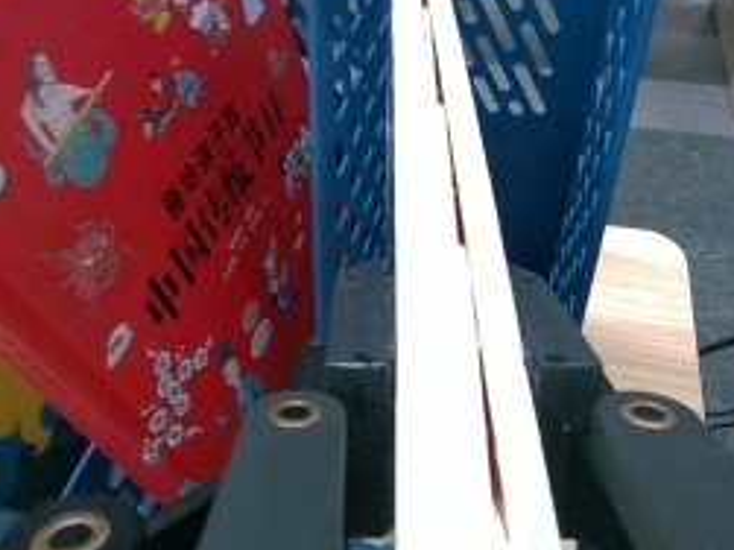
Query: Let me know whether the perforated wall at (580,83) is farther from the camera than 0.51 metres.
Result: No
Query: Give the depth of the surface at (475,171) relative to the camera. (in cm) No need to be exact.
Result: Around 11 centimetres
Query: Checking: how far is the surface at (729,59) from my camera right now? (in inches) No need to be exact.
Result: Around 60 inches
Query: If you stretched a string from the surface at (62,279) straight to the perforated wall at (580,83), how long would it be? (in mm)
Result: Around 210 millimetres
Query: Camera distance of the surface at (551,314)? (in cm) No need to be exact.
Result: Around 9 centimetres
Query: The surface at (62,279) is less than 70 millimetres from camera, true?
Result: No
